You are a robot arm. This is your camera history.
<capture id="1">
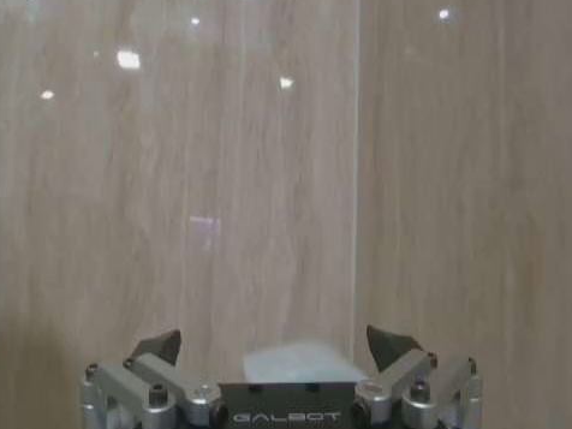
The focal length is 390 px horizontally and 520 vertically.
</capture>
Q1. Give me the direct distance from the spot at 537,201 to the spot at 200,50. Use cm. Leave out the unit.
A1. 46.5

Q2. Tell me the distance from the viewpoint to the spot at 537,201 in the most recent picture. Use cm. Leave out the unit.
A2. 29.4

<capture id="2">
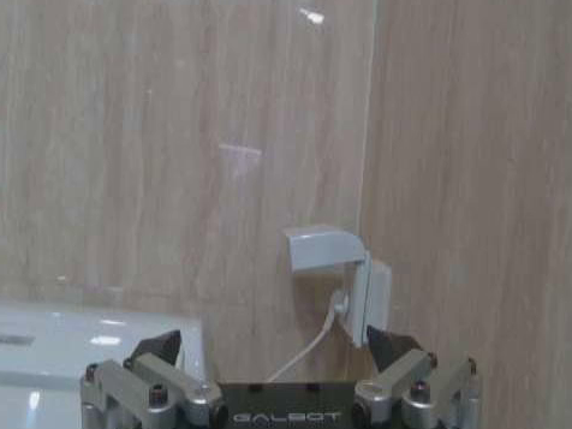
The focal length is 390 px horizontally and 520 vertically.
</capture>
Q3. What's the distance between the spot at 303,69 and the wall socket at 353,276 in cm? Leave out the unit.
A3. 29.1

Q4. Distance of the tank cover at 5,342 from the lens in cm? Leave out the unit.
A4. 36.3

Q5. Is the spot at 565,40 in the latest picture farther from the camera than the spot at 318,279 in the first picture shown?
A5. Nope

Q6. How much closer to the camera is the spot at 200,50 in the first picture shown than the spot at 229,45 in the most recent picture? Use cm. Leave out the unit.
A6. 9.3

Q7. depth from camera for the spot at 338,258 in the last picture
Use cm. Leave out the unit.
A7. 56.6

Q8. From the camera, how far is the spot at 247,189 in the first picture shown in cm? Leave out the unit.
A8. 57.6

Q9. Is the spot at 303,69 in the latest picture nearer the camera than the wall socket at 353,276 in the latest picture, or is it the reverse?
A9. wall socket at 353,276 in the latest picture

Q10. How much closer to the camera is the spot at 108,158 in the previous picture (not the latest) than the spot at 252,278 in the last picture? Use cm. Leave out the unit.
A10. 13.4

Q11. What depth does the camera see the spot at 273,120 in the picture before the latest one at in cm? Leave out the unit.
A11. 59.4

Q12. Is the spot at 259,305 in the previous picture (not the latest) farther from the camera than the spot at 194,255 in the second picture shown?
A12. Nope

